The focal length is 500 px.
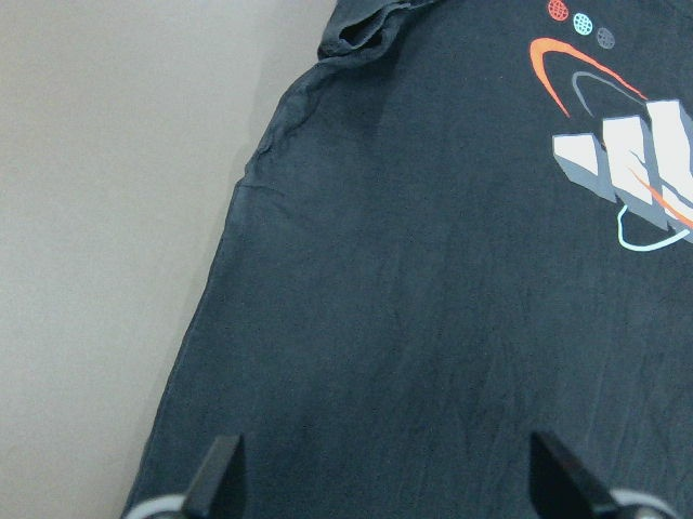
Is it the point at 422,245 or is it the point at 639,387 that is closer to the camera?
the point at 422,245

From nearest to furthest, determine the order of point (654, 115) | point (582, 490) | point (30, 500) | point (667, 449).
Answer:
point (582, 490), point (30, 500), point (667, 449), point (654, 115)

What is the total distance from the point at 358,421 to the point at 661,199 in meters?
0.248

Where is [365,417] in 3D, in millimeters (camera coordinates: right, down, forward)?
(9, 75, 244)

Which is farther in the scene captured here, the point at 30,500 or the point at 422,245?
the point at 422,245

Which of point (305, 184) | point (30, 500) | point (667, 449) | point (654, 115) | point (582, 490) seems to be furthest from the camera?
point (654, 115)

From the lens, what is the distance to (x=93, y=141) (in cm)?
22.9

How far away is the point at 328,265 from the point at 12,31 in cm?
17.8

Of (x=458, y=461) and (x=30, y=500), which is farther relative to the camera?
(x=458, y=461)

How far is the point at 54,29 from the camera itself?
0.230 meters

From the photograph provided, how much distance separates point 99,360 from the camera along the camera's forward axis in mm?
216

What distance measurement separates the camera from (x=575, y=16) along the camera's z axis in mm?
333

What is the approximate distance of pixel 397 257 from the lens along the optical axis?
0.867 ft

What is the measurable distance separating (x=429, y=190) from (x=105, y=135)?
164 mm

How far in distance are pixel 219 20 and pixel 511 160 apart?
179 millimetres

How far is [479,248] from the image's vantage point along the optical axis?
281mm

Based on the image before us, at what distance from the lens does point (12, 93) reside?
22.0 centimetres

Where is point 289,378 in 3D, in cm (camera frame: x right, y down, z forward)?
(-2.7, 5.5, 23.6)

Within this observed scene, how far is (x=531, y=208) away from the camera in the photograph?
0.971ft

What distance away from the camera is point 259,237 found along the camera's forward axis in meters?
0.244

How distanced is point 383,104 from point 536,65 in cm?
11.2

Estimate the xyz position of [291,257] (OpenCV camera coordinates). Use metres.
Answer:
(-0.027, -0.002, 0.247)

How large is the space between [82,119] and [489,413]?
24.6 cm
